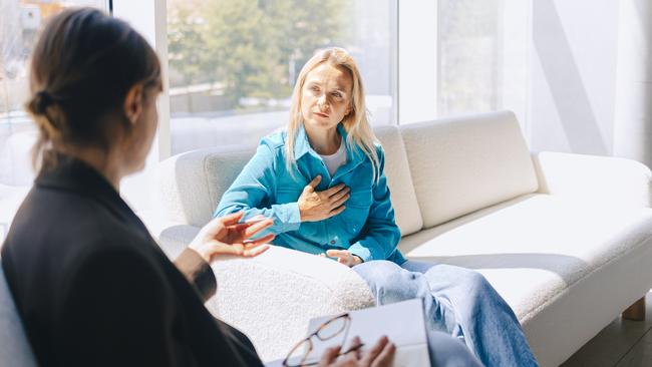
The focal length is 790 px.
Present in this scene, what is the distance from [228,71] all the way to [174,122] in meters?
0.52

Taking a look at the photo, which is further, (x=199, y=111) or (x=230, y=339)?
(x=199, y=111)

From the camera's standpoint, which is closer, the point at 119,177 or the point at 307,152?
the point at 119,177

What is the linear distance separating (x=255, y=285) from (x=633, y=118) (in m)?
3.06

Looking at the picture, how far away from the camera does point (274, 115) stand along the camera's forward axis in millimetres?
4027

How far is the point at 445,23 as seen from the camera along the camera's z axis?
480cm

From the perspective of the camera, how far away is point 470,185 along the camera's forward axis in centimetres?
343

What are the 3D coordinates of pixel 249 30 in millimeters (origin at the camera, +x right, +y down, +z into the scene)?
(-377, -751, 3879)

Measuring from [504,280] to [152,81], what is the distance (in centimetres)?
167

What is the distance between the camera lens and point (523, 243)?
2.88m

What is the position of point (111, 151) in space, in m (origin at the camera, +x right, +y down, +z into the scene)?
(-0.27, -0.04, 1.00)

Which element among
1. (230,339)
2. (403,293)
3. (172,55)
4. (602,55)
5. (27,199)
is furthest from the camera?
(602,55)

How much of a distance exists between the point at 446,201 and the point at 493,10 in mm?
2280

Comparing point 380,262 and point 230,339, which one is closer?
point 230,339

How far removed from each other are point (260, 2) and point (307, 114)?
5.74 ft

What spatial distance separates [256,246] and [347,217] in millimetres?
840

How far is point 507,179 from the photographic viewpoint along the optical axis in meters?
3.67

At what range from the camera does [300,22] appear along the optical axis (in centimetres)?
411

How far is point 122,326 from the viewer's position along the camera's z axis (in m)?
0.90

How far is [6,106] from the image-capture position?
2.45 meters

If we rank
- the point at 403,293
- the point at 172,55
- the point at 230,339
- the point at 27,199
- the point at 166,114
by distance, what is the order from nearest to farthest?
the point at 27,199 < the point at 230,339 < the point at 403,293 < the point at 166,114 < the point at 172,55

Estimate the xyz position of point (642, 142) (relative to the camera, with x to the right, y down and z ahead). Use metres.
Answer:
(1.72, -0.22, 4.30)

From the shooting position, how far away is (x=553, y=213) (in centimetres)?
339
